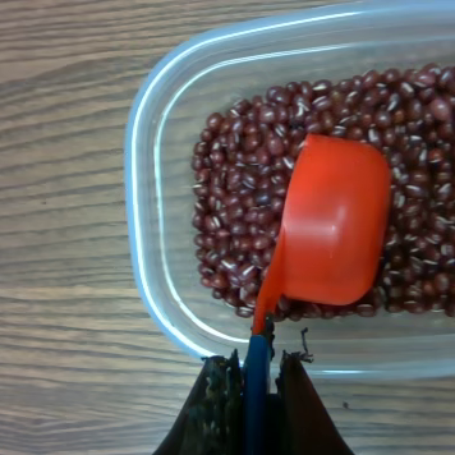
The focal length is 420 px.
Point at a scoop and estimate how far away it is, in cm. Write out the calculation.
Position in the image: (323, 266)
Endpoints: (280, 230), (379, 258)
Size in the image = sqrt((379 - 280)**2 + (258 - 230)**2) = 103 px
True size ~ 3.5 cm
Distance from the camera = focal length * true size / size in the image = 420 * 3.5 / 103 = 14.3 cm
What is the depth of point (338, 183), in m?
0.13
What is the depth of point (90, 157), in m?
0.22
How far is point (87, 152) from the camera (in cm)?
21.7
